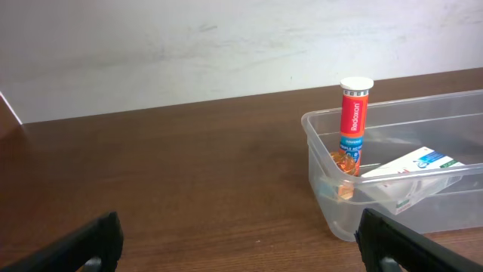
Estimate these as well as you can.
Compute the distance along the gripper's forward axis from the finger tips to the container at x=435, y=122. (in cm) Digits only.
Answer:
23.4
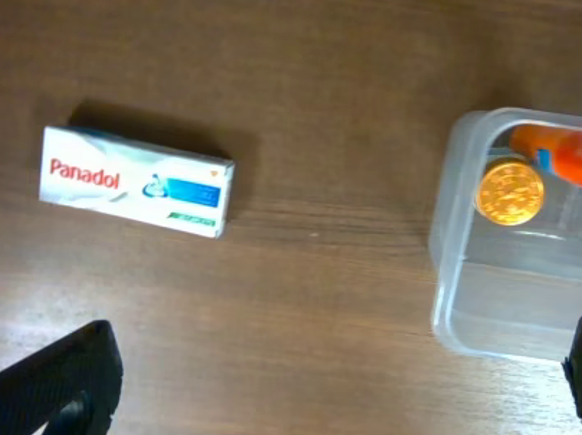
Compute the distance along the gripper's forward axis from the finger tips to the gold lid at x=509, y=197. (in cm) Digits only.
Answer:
16.8
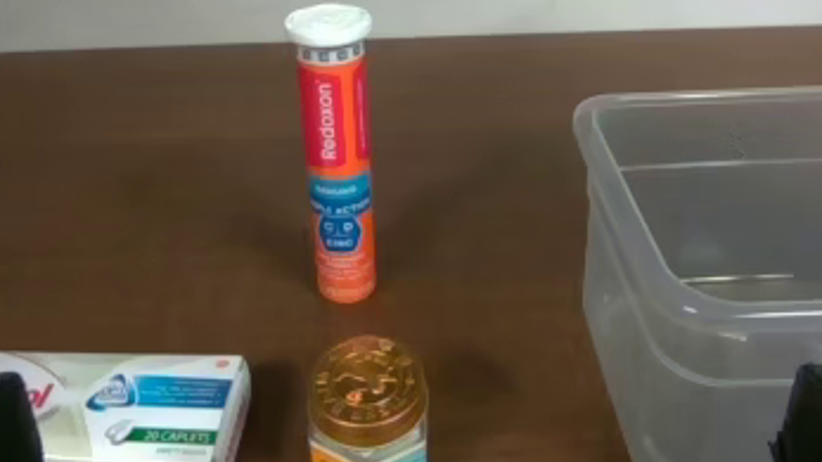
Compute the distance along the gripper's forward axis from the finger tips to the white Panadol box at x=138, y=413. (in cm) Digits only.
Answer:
12.6
